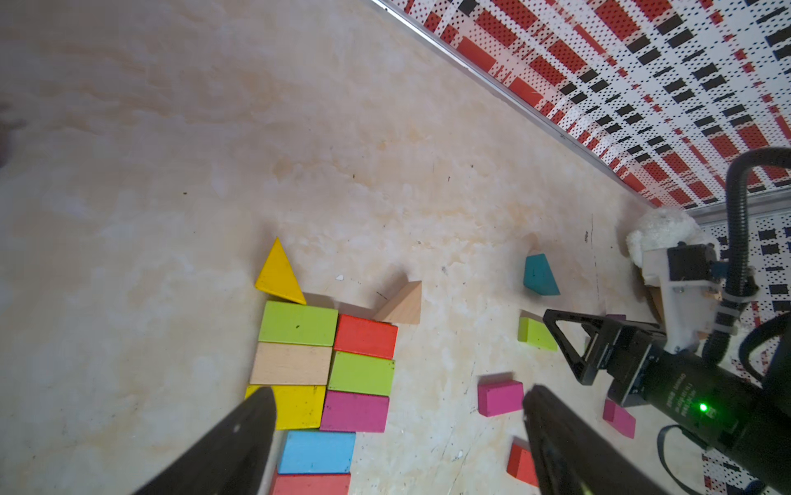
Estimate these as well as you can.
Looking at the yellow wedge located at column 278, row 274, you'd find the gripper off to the right in this shot.
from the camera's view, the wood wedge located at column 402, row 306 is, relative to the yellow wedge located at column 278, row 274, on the right.
